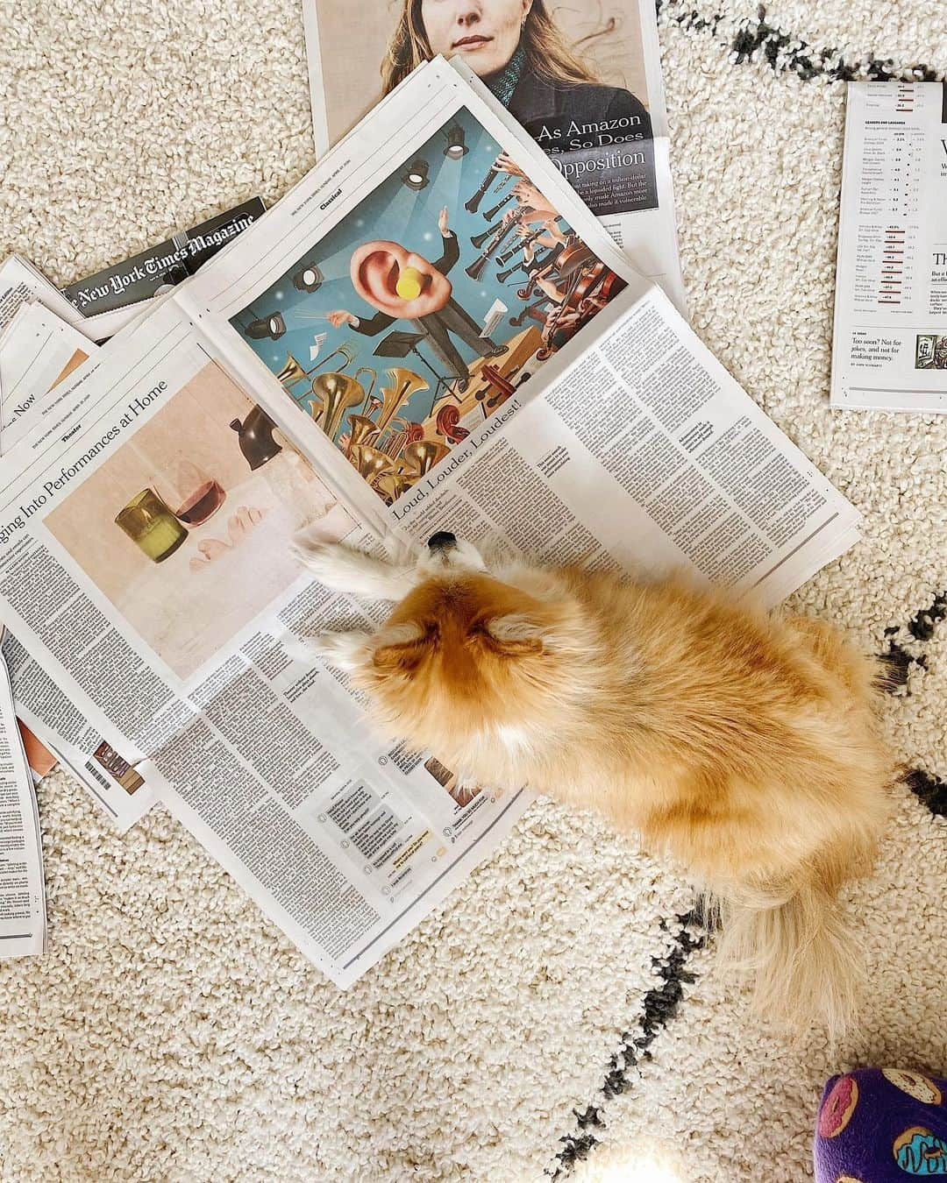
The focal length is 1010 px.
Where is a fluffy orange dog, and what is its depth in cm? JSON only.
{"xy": [646, 733], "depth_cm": 80.6}
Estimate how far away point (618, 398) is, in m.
0.920
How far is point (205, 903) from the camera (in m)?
0.947
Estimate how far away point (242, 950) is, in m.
0.946
